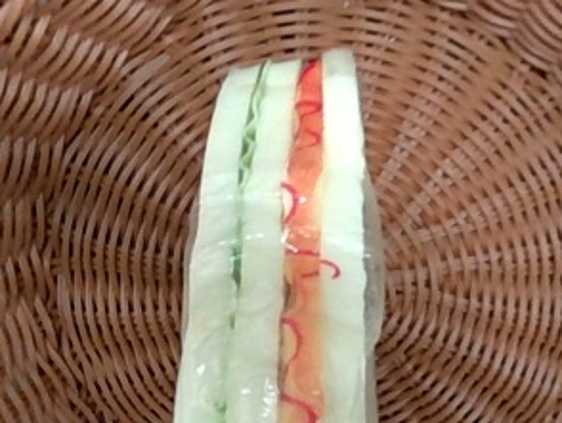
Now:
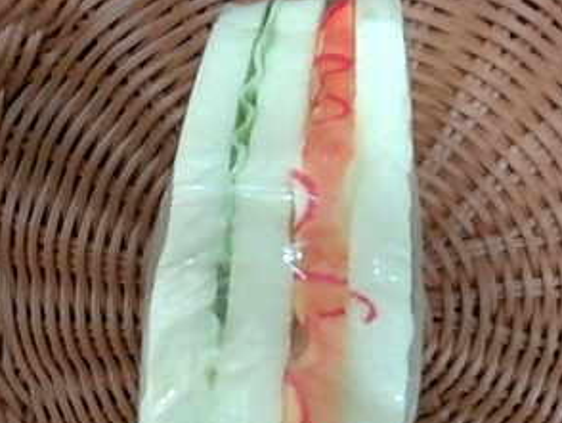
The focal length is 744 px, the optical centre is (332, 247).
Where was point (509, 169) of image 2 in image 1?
[444, 175]
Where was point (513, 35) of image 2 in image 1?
[441, 78]
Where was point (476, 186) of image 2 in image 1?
[421, 189]
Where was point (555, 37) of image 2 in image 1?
[471, 78]
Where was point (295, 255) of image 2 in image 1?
[287, 237]
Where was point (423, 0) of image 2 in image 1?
[374, 56]
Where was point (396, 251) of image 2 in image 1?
[353, 231]
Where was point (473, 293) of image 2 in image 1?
[424, 270]
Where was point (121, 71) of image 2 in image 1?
[153, 118]
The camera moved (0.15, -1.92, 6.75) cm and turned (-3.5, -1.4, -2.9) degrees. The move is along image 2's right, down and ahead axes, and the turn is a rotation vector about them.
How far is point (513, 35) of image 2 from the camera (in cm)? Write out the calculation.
Same point in image 1: (441, 78)
Lens distortion: small
With the camera's turn undone = (441, 78) rotated by (3.5, 1.4, 2.9) degrees = (471, 35)
Disparity in x = 471 - 513 = -42 px
Pixels from centre = 471 - 332 = 139 px
Depth = (focal length * move right - pixels from centre * move ahead) / disparity = (744 * 0.15 - 139 * 6.75) / (-42) = (111.6 - 938.25) / (-42) = -826.65 / (-42) = 19.7 cm
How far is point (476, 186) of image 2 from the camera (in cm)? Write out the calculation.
Same point in image 1: (421, 189)
Lens distortion: small
With the camera's turn undone = (421, 189) rotated by (3.5, 1.4, 2.9) degrees = (444, 148)
Disparity in y = 148 - 186 = -38 px
Pixels from centre = 148 - 247 = -99 px
Depth = (focal length * move down - pixels from centre * move ahead) / disparity = (744 * (-1.92) - (-99) * 6.75) / (-38) = (-1428.48 - (-668.25)) / (-38) = -760.23 / (-38) = 20.0 cm
